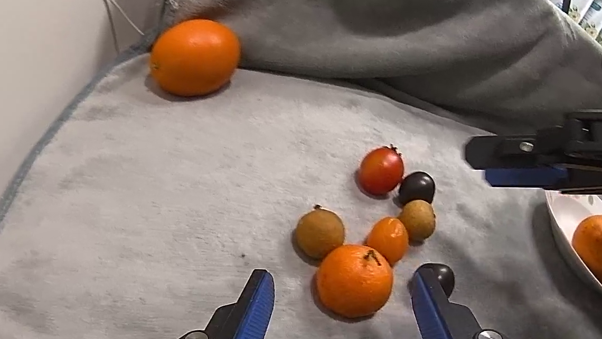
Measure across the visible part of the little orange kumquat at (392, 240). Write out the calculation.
True size ~ 2.6 cm
Endpoints: (373, 225), (407, 251)
Apparent size = sqrt((407 - 373)**2 + (251 - 225)**2) = 43 px
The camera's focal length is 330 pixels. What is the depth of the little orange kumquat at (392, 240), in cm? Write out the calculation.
Depth = focal length * true size / apparent size = 330 * 2.6 / 43 = 20.0 cm
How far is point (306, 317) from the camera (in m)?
0.14
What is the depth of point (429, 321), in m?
0.09
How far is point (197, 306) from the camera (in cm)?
12.9
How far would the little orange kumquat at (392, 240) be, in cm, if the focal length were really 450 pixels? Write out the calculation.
Depth = focal length * true size / apparent size = 450 * 2.6 / 43 = 27.2 cm
